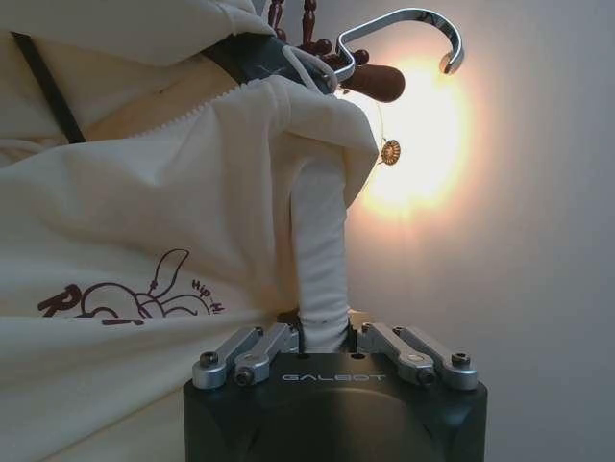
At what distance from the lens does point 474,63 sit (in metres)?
0.938

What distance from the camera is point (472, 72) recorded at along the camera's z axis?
940 millimetres

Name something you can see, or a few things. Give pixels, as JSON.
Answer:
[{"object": "clothes hanger", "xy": [405, 15]}]
